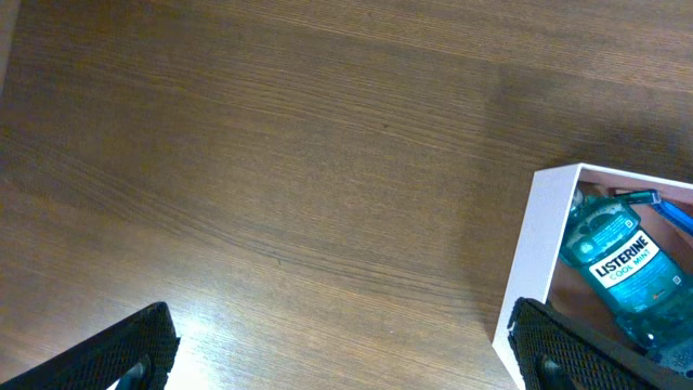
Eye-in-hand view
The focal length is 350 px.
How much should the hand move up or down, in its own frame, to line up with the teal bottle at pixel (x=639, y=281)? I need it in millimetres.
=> 136 mm down
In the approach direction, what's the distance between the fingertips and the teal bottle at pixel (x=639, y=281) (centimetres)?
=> 18 cm
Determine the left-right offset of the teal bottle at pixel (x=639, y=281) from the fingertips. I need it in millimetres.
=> 265 mm right
